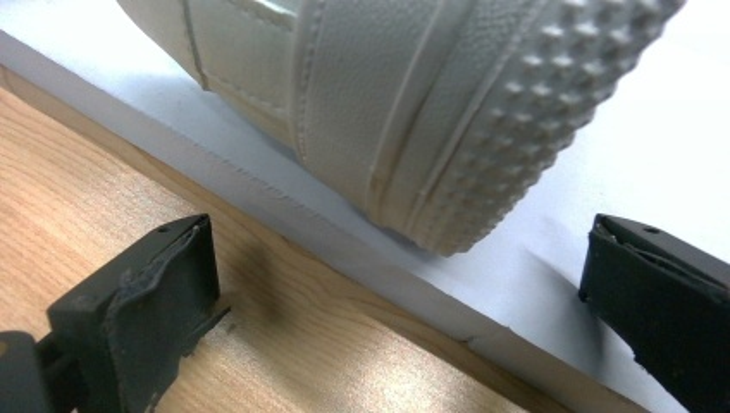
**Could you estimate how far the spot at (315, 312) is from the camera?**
~10 cm

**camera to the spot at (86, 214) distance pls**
~10 cm

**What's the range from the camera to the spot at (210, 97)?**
~11 cm

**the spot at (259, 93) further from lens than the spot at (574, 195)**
Nope

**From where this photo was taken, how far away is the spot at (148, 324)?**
~6 cm

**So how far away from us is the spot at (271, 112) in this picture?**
~6 cm

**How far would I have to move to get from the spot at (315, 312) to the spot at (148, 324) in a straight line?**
~5 cm

